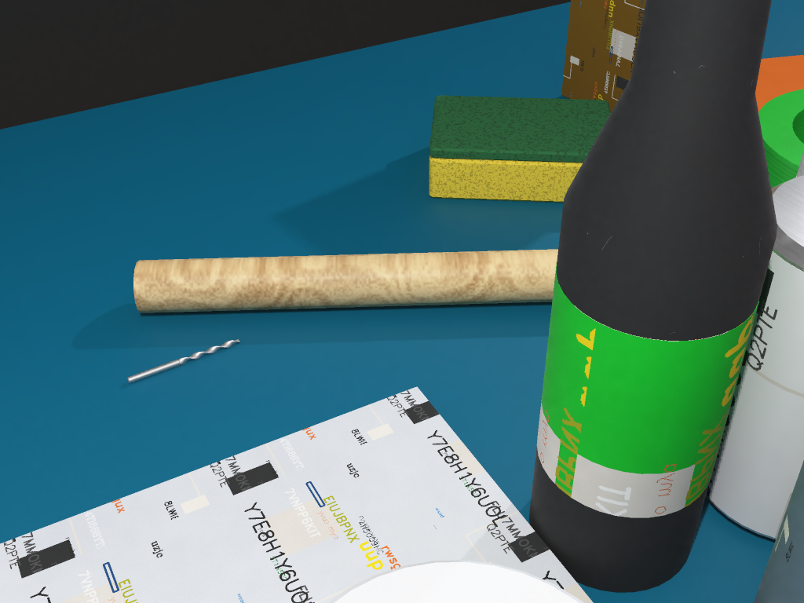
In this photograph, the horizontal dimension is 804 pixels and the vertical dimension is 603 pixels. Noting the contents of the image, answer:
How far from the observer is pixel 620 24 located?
586 mm

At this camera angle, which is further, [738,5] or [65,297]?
[65,297]

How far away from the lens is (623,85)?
0.602 metres

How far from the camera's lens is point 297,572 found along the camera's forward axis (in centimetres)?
33.8

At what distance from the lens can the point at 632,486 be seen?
310 mm

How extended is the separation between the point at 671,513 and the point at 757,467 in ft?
0.142

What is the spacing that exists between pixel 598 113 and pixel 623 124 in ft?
1.021

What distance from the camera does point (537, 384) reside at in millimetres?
428

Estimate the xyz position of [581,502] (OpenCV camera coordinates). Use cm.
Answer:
(5.9, 6.6, 32.3)

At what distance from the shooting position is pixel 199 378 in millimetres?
433

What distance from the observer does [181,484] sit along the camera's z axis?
0.370 m

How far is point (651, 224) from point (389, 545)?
0.511 ft

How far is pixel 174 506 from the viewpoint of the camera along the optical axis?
1.185 feet

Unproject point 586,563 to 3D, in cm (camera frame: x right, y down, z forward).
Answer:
(6.4, 9.0, 33.8)

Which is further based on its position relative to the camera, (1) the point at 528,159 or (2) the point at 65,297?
(1) the point at 528,159

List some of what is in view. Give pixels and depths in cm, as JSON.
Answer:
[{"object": "sponge", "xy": [510, 146], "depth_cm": 53.0}]

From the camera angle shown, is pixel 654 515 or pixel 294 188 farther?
pixel 294 188

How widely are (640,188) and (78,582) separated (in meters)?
0.227
